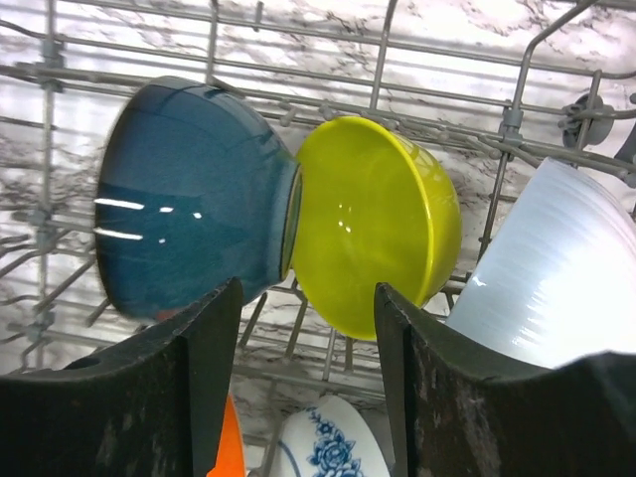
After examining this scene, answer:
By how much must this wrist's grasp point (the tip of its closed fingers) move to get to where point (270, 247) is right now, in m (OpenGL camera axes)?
(-0.016, 0.017, -0.021)

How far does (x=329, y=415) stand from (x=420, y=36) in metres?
0.267

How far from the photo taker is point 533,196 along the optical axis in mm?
143

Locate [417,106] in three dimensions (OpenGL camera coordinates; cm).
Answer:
(7.1, 9.9, -28.6)

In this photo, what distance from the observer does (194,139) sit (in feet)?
0.498

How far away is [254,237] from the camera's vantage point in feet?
0.536

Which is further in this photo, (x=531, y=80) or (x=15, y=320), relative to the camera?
(x=15, y=320)

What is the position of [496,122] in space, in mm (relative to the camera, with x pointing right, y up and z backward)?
(129, 87, -284)

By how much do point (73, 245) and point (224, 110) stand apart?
230mm

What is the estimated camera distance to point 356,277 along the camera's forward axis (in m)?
0.238

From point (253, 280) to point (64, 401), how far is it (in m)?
0.125

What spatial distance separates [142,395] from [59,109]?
31.9 cm

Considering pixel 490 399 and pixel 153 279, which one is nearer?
pixel 490 399

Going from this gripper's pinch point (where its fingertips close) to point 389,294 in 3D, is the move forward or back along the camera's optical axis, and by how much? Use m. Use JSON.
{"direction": "back", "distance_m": 0.021}

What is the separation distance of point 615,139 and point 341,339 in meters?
0.252

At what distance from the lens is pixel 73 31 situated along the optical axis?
0.294m

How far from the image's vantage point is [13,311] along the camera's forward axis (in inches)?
12.93

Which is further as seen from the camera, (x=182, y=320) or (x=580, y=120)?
(x=580, y=120)

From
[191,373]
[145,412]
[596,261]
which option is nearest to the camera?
[145,412]

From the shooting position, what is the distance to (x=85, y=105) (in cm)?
30.1

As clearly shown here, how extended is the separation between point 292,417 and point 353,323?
83 mm

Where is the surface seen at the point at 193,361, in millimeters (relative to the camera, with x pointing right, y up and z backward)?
(-32, -30, -96)

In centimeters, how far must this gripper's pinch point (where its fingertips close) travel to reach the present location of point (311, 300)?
8.5

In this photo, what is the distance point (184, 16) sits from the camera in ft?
0.942

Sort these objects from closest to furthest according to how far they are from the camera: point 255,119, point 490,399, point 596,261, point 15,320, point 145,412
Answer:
point 490,399 → point 145,412 → point 596,261 → point 255,119 → point 15,320

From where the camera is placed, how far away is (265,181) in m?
0.165

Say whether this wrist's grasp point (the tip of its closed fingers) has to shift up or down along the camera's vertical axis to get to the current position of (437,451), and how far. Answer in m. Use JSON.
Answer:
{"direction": "down", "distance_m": 0.018}
